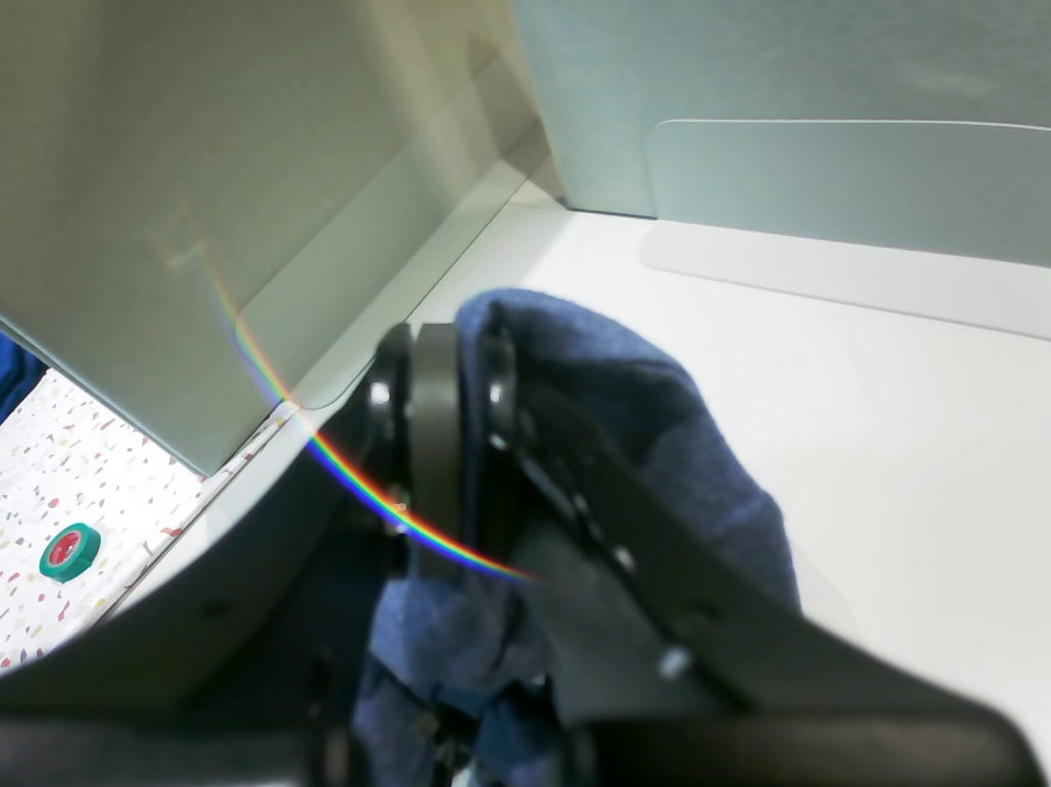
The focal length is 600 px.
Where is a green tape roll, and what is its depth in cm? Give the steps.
Position in the image: (67, 558)
Edge pixels: (47, 576), (93, 530)
Size in pixels = √((93 - 47)² + (576 - 530)²) = 65 px
Physical size ≈ 5.6 cm
Depth = focal length · physical size / size in pixels = 600 · 5.6 / 65 = 51.7 cm
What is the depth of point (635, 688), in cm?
6.3
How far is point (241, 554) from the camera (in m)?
0.065
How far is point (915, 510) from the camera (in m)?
0.330
